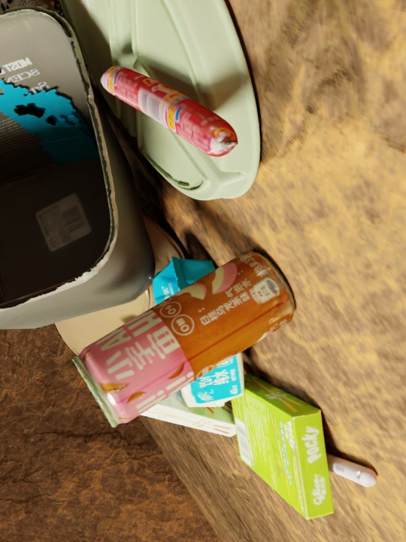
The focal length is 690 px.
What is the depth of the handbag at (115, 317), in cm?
73.3
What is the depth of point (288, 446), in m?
0.599
